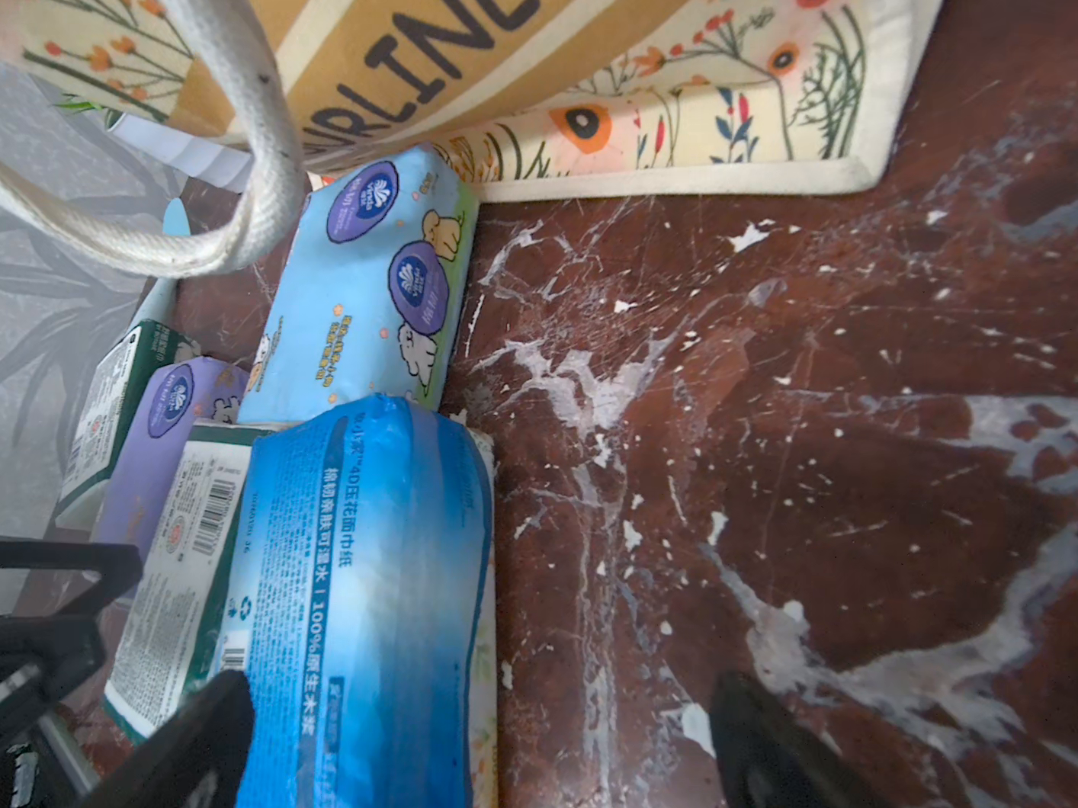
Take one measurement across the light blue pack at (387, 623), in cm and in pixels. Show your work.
Actual size ≈ 9.8 cm
Edge pixels: (222, 627), (492, 621)
Size in the image = √((492 - 222)² + (627 - 621)²) = 270 px
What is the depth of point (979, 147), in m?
0.155
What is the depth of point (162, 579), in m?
0.251
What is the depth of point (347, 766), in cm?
14.2
